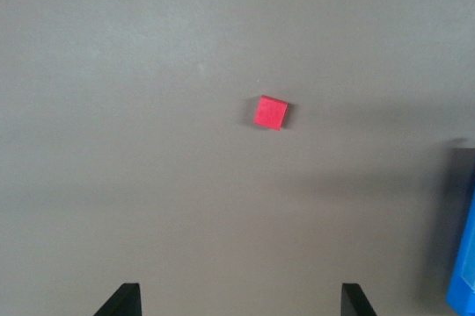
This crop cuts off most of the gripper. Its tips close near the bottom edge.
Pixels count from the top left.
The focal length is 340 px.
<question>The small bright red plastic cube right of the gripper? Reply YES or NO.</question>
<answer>YES</answer>
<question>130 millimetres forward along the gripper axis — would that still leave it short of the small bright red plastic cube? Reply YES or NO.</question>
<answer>YES</answer>
